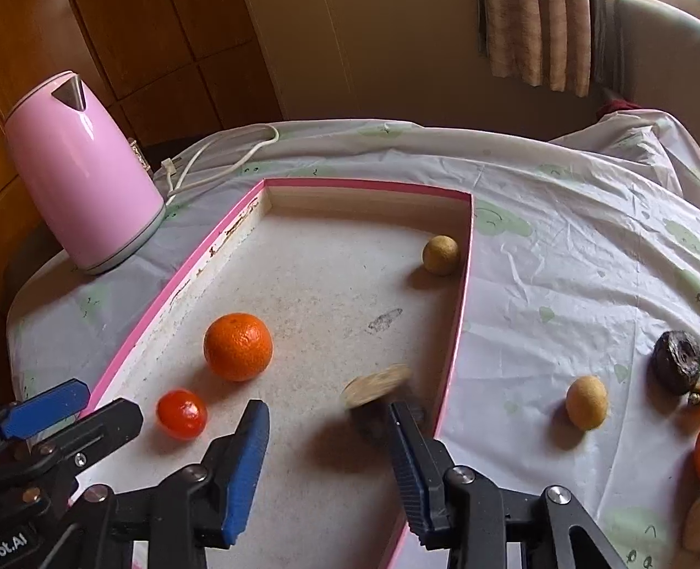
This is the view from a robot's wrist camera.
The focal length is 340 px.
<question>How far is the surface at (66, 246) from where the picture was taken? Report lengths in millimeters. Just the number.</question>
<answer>303</answer>
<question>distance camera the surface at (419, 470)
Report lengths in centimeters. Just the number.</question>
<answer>7.8</answer>
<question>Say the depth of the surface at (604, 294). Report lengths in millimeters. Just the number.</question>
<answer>197</answer>
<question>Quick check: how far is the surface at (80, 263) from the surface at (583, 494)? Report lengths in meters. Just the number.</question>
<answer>0.509</answer>
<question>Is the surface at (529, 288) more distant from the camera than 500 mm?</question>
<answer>Nope.</answer>
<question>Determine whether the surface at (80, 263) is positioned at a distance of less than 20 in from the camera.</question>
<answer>Yep.</answer>
